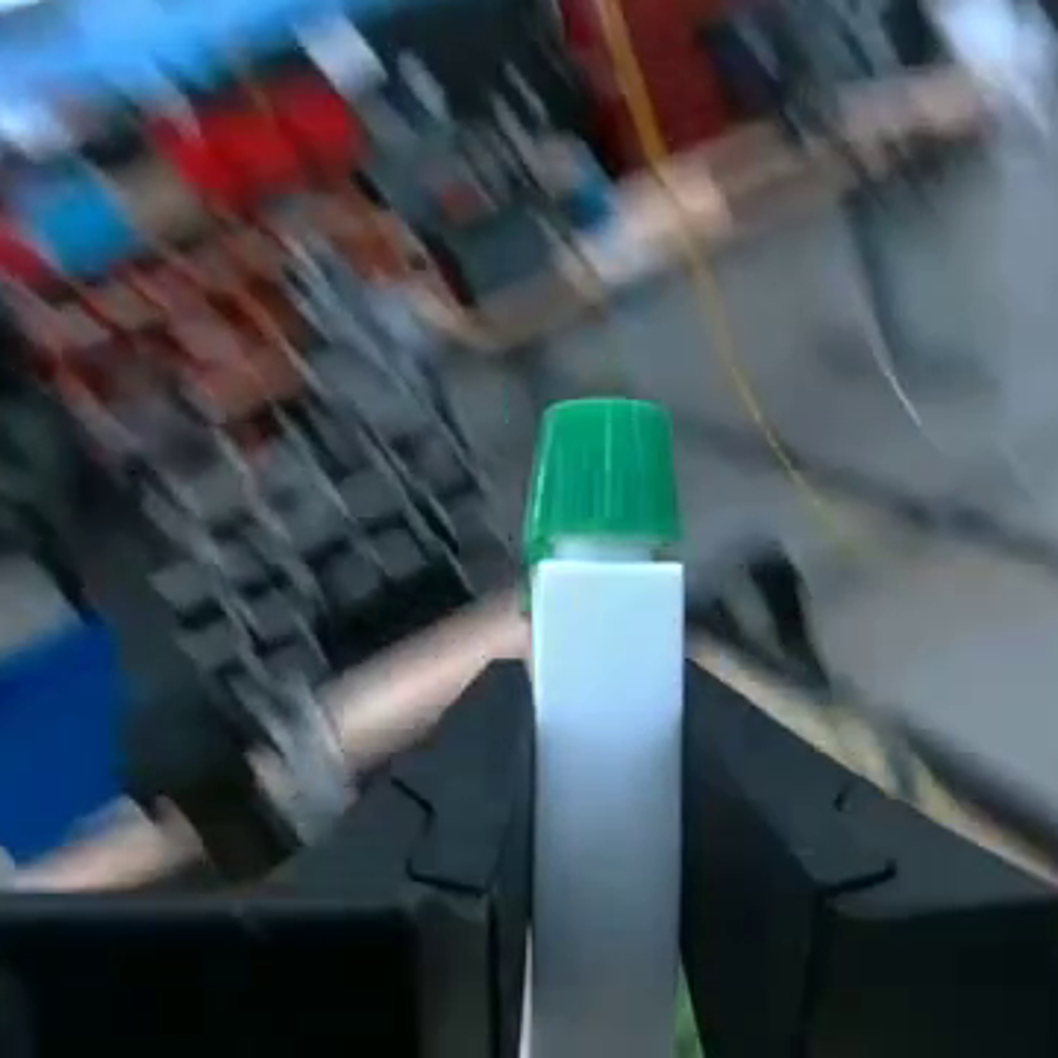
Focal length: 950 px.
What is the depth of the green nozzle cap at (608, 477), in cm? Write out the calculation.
Actual size: about 1.5 cm
Opposite edges: (529, 484), (673, 472)
Size in pixels = sqrt((673 - 529)^2 + (484 - 472)^2) = 144 px
Depth = focal length * actual size / size in pixels = 950 * 1.5 / 144 = 9.9 cm
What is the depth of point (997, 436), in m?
2.493
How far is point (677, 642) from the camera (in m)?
0.090
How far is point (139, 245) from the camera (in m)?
2.023
